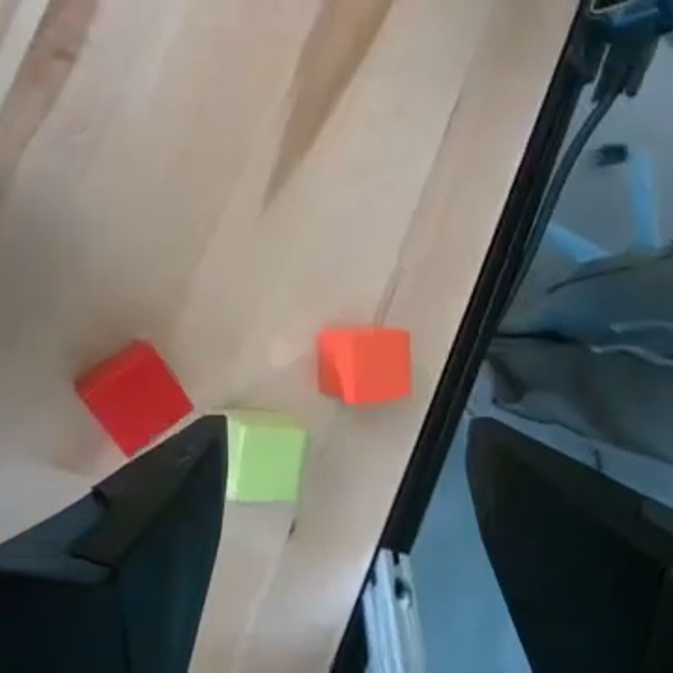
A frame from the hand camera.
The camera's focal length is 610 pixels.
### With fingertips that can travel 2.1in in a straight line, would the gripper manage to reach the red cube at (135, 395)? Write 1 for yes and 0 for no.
0

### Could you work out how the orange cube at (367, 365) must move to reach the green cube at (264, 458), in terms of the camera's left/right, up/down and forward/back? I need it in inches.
1.7in left, 1.4in down, 0.8in back

